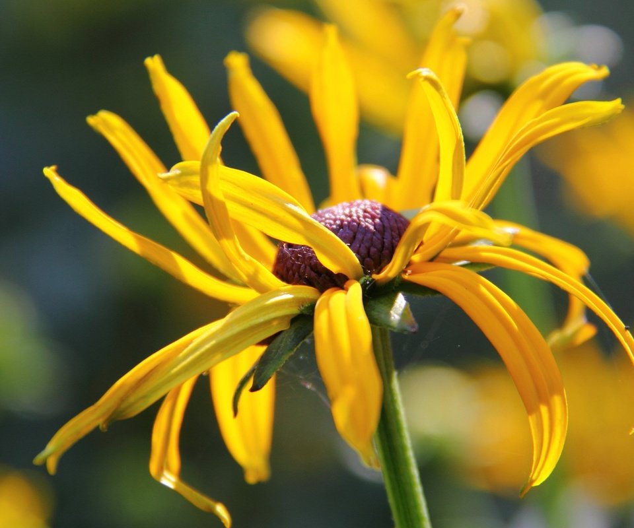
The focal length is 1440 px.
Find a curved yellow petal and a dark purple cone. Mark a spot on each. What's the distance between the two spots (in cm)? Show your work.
Curved yellow petal: pixel (182, 363), depth ≈ 14.1 cm
Dark purple cone: pixel (354, 231), depth ≈ 16.5 cm
Difference across the image ≈ 2.2 cm
Depth difference = 16.5 - 14.1 = 2.4 cm
Distance = √(difference across the image² + depth difference²) = √(2.2² + 2.4²) = 3.3 cm
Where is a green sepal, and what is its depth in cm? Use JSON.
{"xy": [281, 350], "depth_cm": 14.8}
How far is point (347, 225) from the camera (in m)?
0.168
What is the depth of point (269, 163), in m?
0.188
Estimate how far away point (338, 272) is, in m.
0.158
